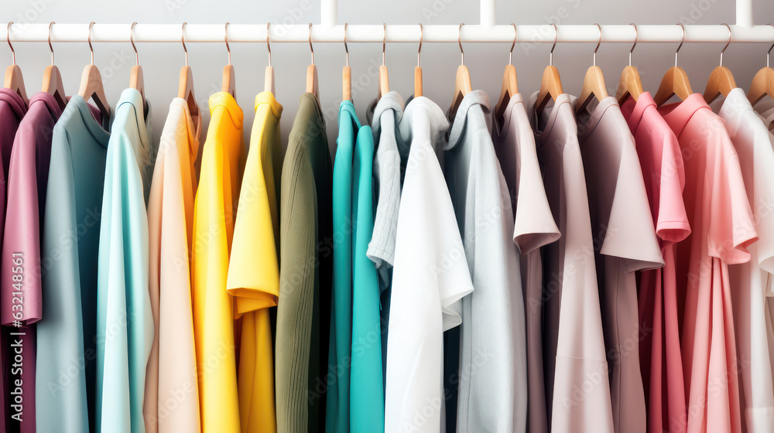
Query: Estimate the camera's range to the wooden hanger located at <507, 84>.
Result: around 114 centimetres
